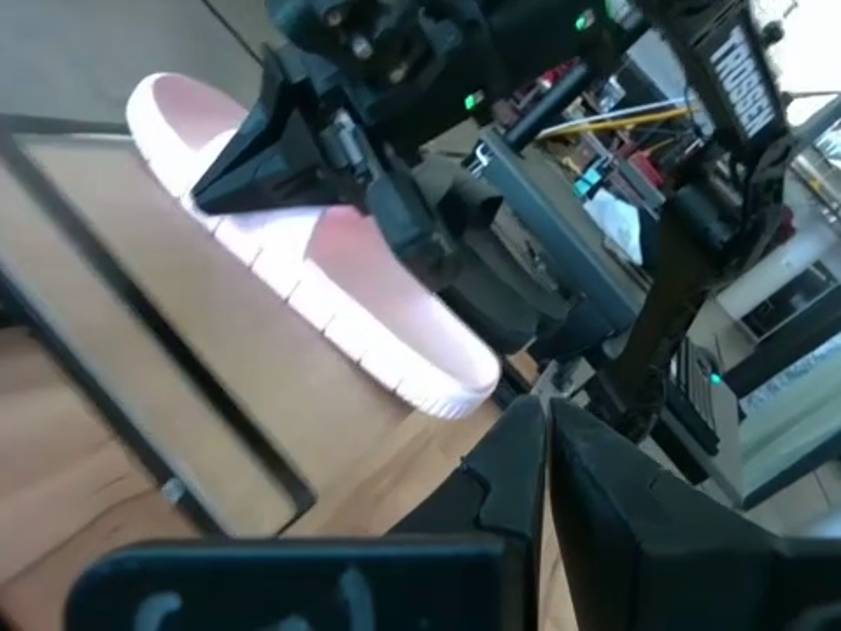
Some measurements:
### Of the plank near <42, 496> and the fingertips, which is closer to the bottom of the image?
the plank near <42, 496>

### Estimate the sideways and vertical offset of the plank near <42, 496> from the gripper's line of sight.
left by 25.1 centimetres and down by 13.5 centimetres

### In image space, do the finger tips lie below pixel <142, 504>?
no

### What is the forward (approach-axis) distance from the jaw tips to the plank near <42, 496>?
15.2 centimetres

